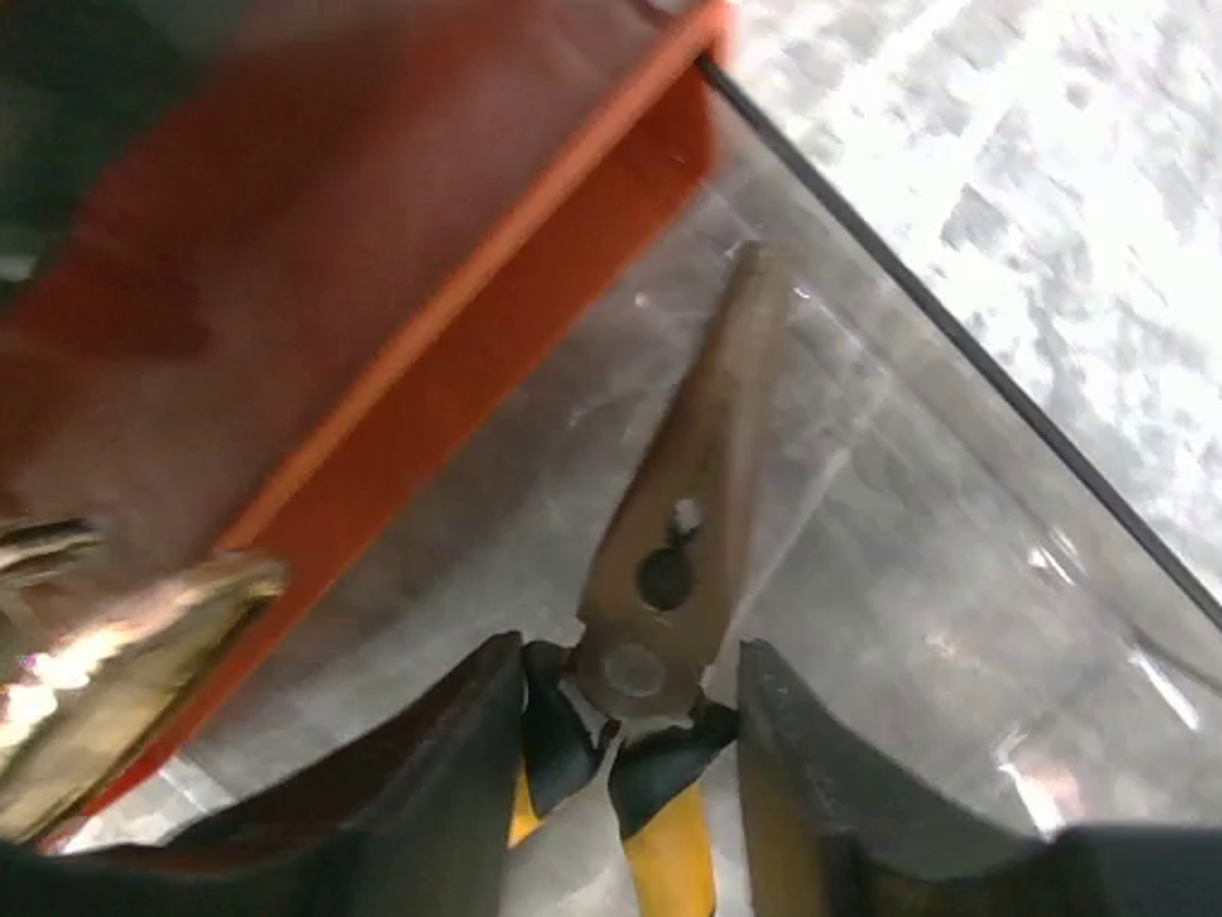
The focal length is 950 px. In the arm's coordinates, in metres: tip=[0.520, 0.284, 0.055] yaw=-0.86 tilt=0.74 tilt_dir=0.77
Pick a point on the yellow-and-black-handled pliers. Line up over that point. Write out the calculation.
Yellow-and-black-handled pliers: pixel (680, 524)
Where the gripper would land: (628, 659)
Offset right in the image ≈ 0.009 m
Offset up in the image ≈ 0.023 m
Image right, in the arm's axes = (cos(yaw), sin(yaw)) = (cos(-0.86), sin(-0.86)) = (0.652, -0.758)
Image up, in the arm's axes = (-sin(yaw), cos(yaw)) = (0.758, 0.652)
Move = offset right · image right + offset up · image up = 0.009 · (0.652, -0.758) + 0.023 · (0.758, 0.652) = (0.023, 0.008) m
New position = tip + move = (0.520, 0.284) + (0.023, 0.008) = (0.543, 0.292) m
Length of the move = √(0.023² + 0.008²) = 0.024 m
Lined up before moving (within 0.02 m)? 0.024 ≥ 0.02, so no
